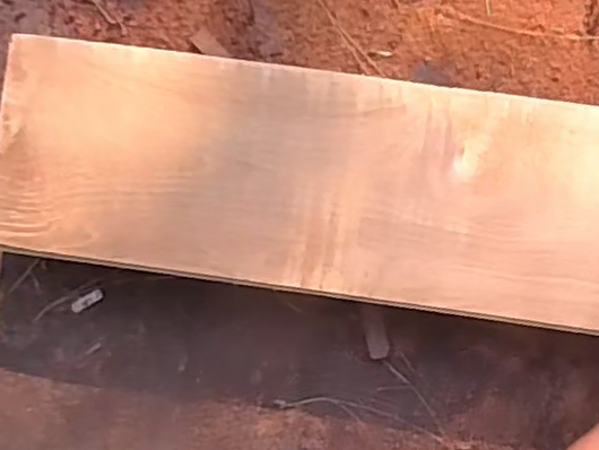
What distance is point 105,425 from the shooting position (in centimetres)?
70.2

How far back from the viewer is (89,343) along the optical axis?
725 mm

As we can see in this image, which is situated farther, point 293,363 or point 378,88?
point 293,363

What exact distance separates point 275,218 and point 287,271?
4.4 cm

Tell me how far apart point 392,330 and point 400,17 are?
0.290m

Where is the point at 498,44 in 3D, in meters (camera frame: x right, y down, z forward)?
(0.185, -0.164, 0.649)

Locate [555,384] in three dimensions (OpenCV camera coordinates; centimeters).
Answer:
(22.9, 14.3, 59.3)

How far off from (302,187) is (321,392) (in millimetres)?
198

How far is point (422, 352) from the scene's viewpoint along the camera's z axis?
629 mm

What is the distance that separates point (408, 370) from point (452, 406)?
0.173ft

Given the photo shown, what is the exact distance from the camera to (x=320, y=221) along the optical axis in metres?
0.574

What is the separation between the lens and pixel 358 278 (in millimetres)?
561

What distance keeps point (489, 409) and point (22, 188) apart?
1.440 feet

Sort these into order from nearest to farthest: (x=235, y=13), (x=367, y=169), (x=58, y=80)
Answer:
(x=367, y=169)
(x=58, y=80)
(x=235, y=13)

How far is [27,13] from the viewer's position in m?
0.787

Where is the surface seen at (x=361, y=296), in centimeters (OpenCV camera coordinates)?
(5.0, 5.8, 55.8)

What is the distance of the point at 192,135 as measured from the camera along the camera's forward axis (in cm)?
61.0

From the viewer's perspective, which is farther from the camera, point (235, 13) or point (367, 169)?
point (235, 13)

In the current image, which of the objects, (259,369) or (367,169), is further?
(259,369)

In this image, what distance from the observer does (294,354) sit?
0.666m

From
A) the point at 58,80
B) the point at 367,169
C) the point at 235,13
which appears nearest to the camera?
the point at 367,169

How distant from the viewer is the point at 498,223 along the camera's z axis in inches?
21.12

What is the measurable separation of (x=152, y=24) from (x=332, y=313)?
0.329 metres
